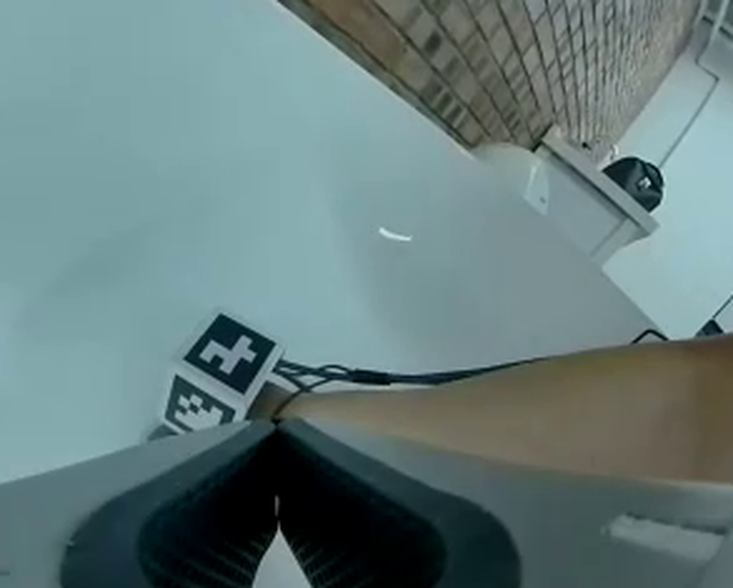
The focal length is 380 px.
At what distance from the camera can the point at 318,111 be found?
1.339 feet

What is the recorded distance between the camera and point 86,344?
32.8 cm

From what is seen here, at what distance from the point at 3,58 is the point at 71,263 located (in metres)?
0.211

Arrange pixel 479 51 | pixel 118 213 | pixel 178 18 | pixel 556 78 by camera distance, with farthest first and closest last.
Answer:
pixel 556 78 > pixel 479 51 > pixel 118 213 > pixel 178 18

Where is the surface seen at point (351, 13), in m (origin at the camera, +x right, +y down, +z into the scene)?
(-0.001, -0.354, 0.404)

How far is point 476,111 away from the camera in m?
0.830

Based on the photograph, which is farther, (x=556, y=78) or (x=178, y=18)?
(x=556, y=78)

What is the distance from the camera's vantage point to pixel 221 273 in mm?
437

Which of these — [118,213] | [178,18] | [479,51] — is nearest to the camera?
[178,18]

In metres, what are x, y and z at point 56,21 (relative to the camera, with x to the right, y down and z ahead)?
(-0.225, -0.202, 0.170)

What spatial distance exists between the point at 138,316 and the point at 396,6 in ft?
1.746

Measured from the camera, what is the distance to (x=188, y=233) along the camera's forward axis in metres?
0.392

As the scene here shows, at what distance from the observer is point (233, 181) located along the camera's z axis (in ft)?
1.298

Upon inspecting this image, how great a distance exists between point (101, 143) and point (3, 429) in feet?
0.996

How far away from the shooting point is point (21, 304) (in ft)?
0.893

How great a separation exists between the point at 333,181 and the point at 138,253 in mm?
263

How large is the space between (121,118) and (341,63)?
256 millimetres

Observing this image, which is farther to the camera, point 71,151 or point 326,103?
point 326,103

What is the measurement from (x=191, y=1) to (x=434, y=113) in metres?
0.579

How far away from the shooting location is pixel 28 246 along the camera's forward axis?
26.4cm

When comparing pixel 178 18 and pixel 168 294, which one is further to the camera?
pixel 168 294

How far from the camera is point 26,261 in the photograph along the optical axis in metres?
0.267

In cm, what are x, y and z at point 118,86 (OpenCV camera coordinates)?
(-21.1, -17.9, 24.6)
